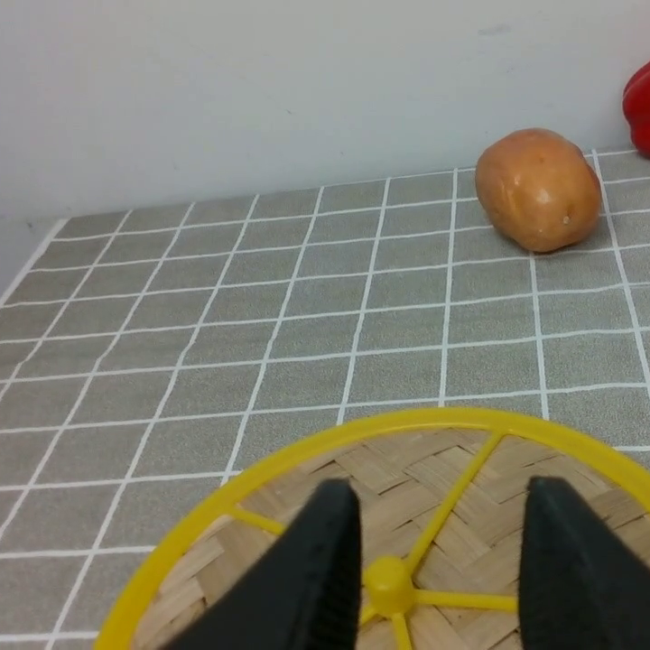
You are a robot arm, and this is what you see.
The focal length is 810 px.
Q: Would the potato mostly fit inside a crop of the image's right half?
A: yes
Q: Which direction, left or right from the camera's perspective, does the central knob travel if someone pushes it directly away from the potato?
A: left
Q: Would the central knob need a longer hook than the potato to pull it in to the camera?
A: no
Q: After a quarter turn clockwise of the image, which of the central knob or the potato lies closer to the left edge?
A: the central knob
